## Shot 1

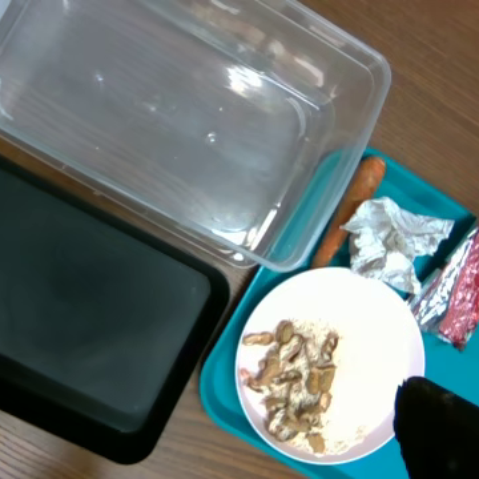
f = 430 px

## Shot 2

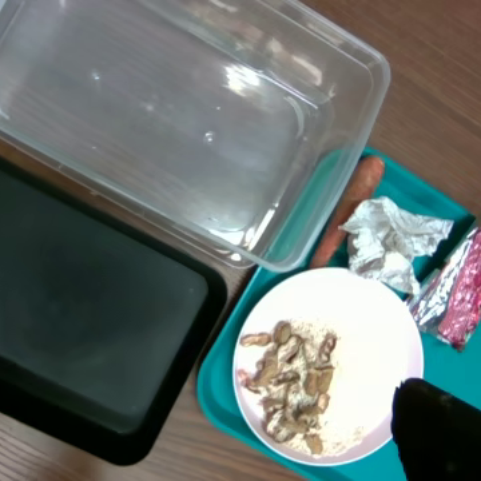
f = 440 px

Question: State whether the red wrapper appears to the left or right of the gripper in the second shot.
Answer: right

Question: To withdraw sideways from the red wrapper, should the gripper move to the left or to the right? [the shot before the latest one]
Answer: left

